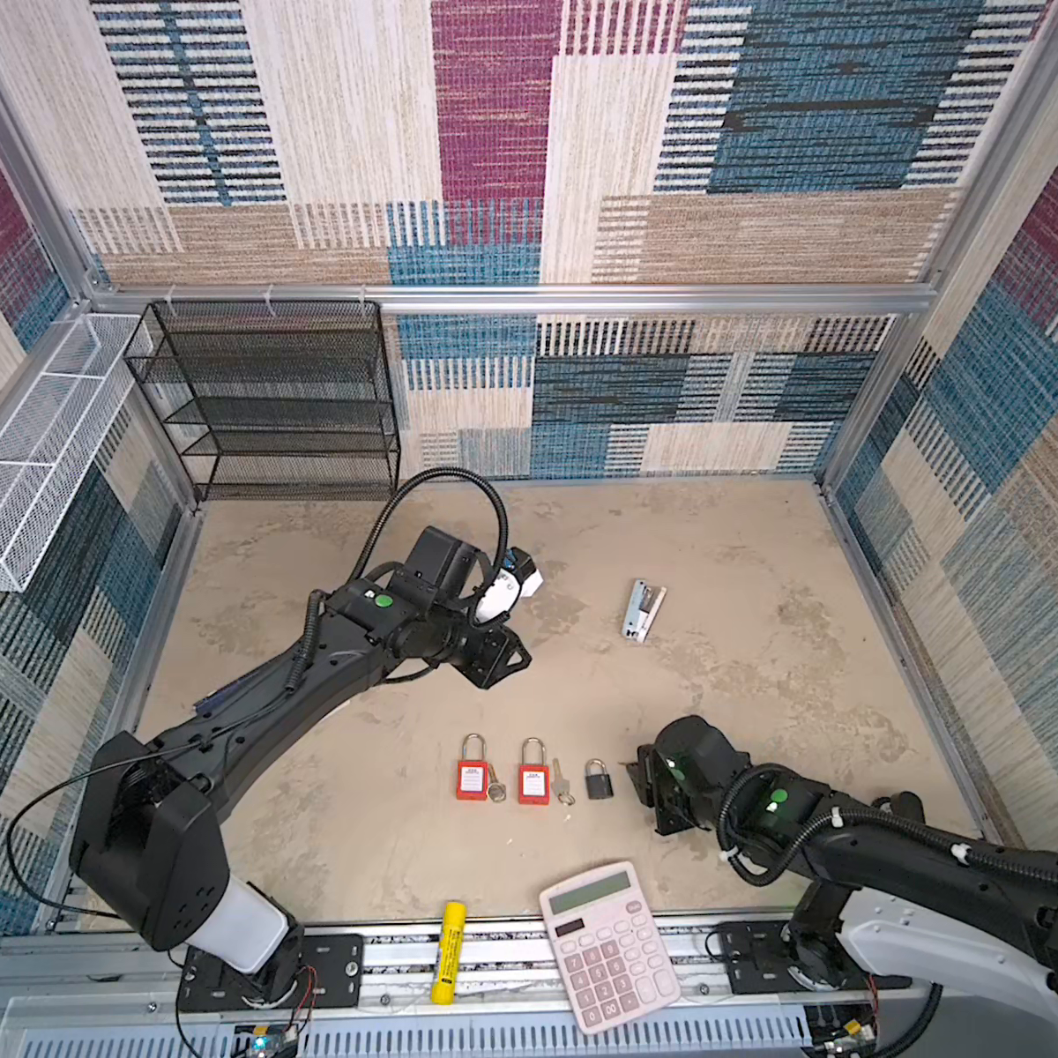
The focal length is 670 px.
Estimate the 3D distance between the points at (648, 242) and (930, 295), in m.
0.421
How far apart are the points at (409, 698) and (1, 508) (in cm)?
54.5
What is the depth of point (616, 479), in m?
1.279
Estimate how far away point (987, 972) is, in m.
0.518
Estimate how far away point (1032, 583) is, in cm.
82.2
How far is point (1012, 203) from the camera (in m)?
0.850
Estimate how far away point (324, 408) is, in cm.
114.4
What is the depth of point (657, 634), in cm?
103.2
